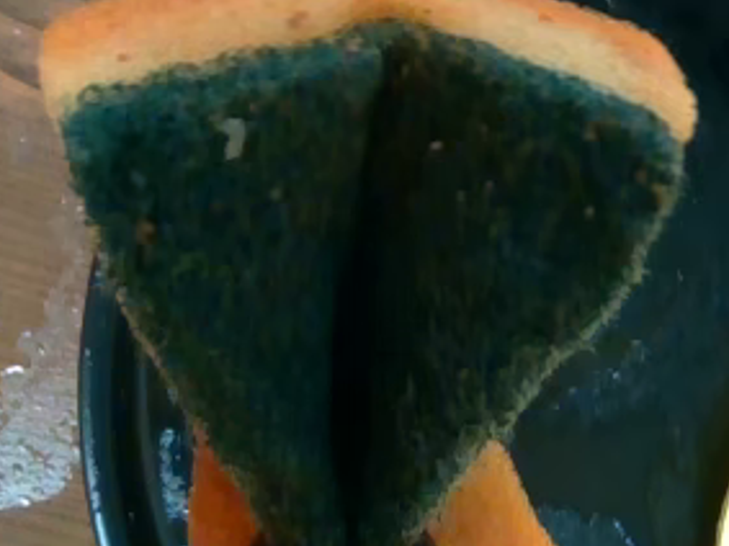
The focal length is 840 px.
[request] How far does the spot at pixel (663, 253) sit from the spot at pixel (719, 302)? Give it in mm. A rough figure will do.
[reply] 29 mm
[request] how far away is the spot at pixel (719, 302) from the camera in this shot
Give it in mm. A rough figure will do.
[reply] 308 mm
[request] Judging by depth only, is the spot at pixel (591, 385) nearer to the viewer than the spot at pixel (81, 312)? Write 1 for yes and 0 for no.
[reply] 0
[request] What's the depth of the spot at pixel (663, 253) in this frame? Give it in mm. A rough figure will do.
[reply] 302 mm
